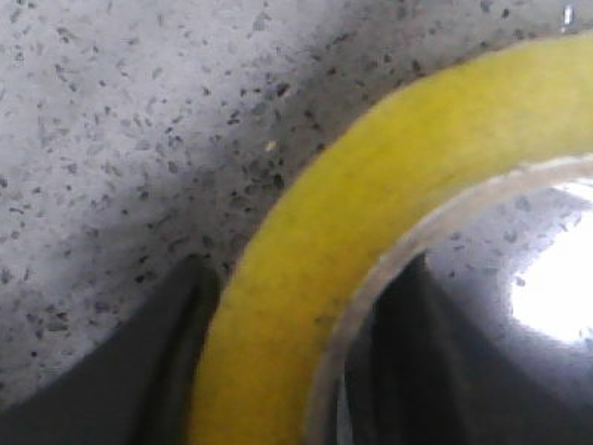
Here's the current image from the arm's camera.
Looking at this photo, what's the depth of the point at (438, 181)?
I'd say 9.2 centimeters.
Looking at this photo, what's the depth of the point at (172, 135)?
I'd say 14.5 centimeters.
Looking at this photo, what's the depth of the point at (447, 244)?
I'd say 13.8 centimeters.
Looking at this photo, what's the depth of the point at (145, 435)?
I'd say 7.8 centimeters.
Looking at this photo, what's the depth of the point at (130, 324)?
I'd say 9.8 centimeters.
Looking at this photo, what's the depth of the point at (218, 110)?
I'd say 14.3 centimeters.
